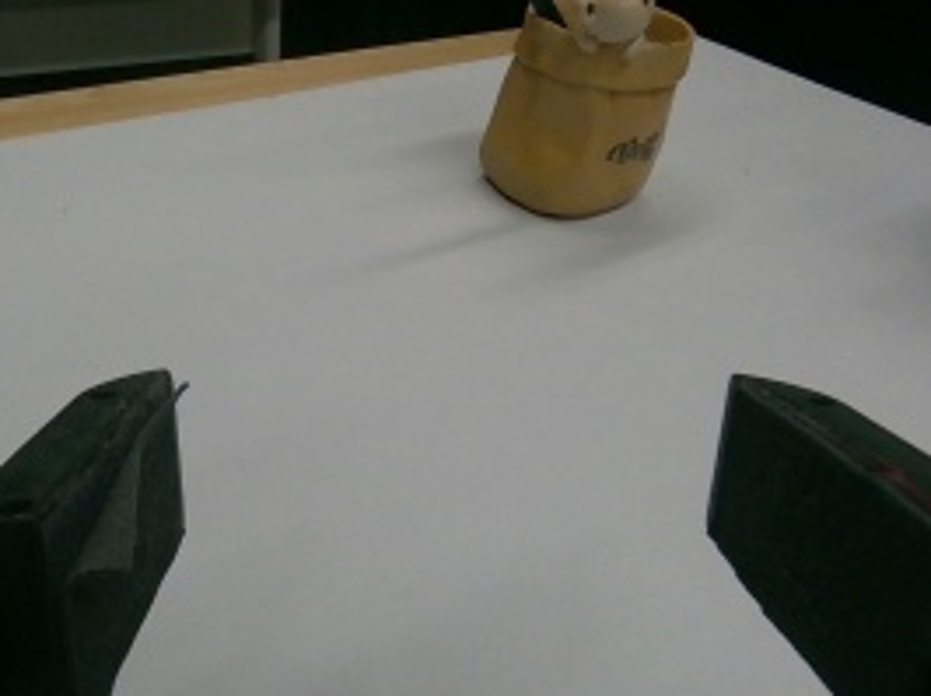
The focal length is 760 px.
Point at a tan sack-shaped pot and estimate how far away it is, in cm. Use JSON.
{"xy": [575, 134], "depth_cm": 32.4}
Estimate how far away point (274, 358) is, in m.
0.26
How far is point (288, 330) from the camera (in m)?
0.27
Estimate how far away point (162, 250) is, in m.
0.30
